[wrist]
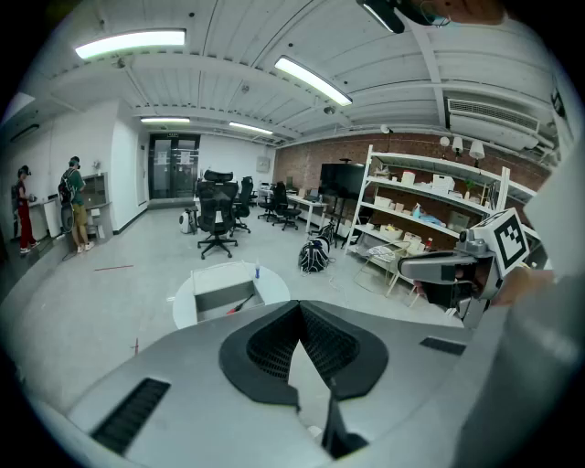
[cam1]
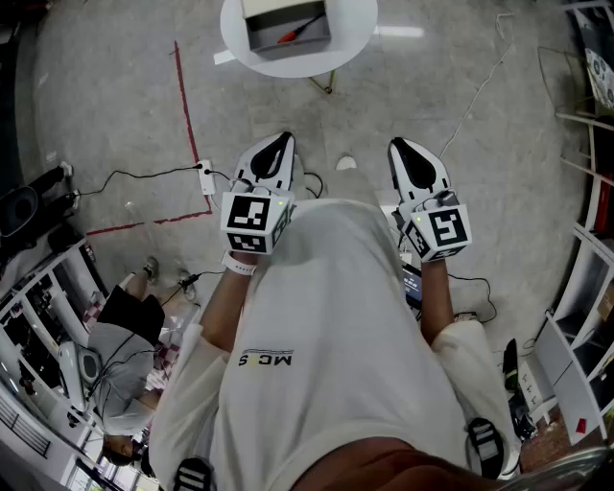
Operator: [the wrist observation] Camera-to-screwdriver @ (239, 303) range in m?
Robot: 0.51
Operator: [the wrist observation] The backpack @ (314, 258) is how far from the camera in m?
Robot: 1.75
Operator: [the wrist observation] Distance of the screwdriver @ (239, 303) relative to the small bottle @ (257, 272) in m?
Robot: 0.17
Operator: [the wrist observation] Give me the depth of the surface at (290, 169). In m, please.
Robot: 4.61
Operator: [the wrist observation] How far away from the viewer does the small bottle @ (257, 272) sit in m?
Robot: 0.64
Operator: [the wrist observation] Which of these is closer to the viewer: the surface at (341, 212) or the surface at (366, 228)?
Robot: surface at (366, 228)
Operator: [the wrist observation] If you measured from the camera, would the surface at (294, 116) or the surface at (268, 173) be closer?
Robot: surface at (294, 116)
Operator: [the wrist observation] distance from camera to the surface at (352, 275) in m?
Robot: 1.89
